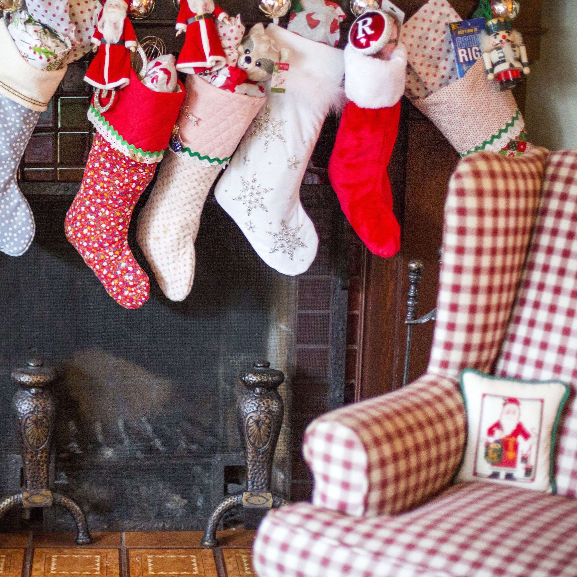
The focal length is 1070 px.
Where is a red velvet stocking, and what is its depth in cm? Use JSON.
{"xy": [370, 147], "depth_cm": 223.4}
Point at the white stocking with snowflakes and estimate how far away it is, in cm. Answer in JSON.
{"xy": [283, 157], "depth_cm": 223.7}
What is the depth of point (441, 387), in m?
1.833
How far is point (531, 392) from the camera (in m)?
1.818
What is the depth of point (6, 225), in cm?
224.3
